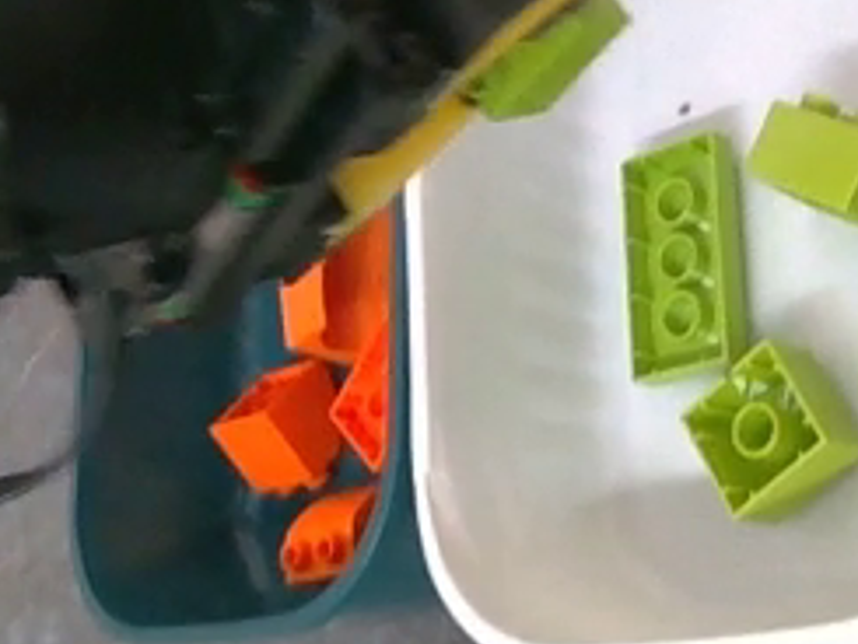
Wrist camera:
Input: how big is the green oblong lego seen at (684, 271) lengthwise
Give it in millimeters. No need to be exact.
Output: 64 millimeters
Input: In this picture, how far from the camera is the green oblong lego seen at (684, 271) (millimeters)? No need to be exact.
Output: 370 millimeters
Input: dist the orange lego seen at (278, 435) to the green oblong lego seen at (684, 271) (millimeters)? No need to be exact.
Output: 153 millimeters
